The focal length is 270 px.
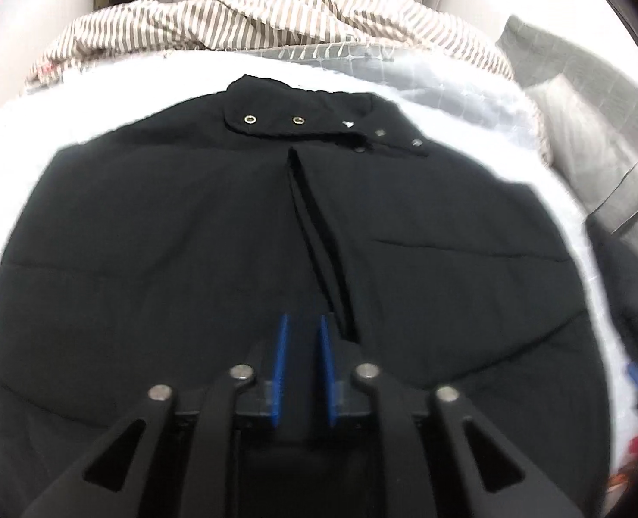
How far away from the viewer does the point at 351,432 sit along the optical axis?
0.068 metres

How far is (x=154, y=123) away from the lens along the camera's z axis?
205 mm

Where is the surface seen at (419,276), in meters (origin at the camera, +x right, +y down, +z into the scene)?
(0.067, 0.012, 0.169)

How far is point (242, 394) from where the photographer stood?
7.2cm

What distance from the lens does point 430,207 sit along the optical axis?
0.209 meters

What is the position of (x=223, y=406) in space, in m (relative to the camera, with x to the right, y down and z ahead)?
(-0.026, 0.041, 0.062)

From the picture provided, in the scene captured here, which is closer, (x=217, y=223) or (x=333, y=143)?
(x=217, y=223)

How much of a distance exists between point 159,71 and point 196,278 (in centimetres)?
57.6

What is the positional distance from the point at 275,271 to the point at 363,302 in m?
0.054

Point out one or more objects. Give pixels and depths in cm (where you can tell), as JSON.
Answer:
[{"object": "snap-button collar", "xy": [297, 122], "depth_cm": 25.8}, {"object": "striped duvet", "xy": [270, 23]}, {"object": "large black jacket", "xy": [176, 251], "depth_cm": 14.5}]

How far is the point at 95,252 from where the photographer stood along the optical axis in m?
0.124

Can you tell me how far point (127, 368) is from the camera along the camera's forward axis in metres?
0.100

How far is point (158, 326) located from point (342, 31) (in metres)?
0.715

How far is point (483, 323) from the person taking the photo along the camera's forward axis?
0.154 meters

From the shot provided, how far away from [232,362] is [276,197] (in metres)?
0.119

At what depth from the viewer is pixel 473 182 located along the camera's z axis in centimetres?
24.6

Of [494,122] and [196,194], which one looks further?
[494,122]

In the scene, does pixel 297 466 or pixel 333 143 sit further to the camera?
pixel 333 143
